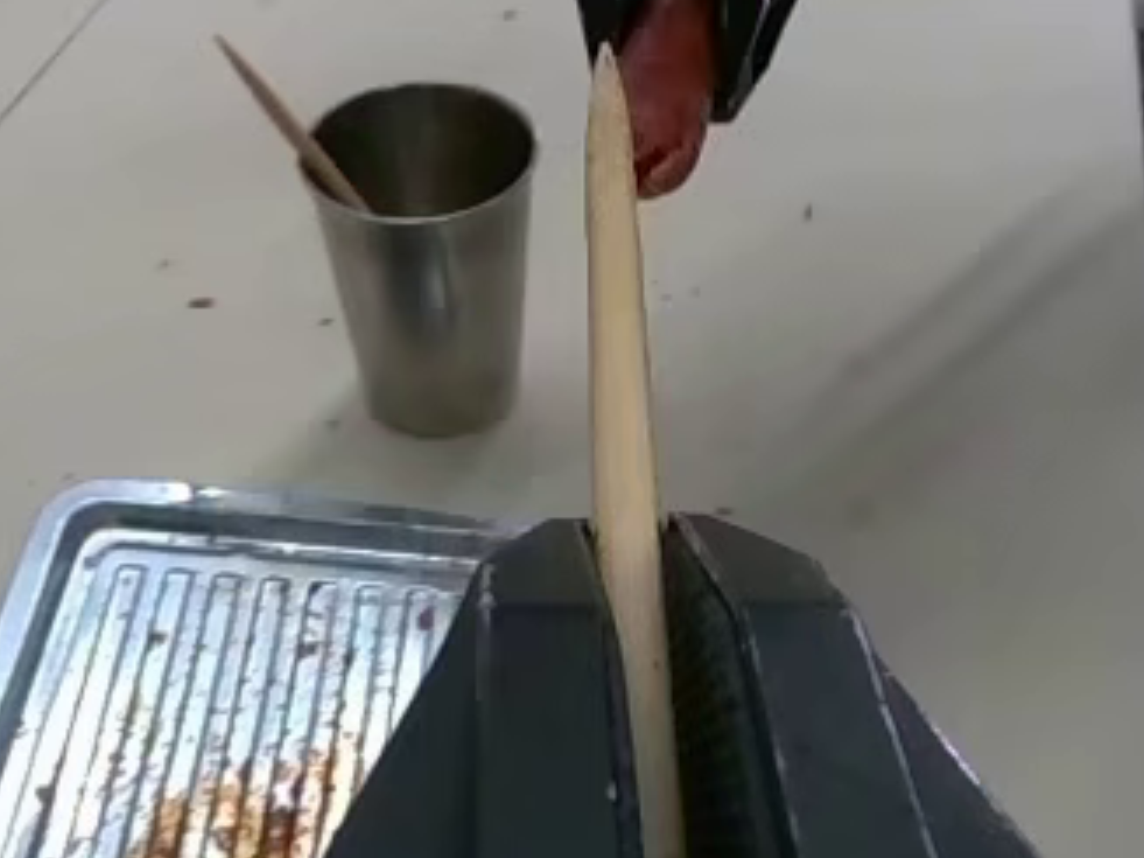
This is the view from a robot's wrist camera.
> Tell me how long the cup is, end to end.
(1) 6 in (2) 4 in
2
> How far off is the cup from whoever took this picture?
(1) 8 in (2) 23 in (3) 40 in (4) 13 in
4
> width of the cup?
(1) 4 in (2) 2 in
2
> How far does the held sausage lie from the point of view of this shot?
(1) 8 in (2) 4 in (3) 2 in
1
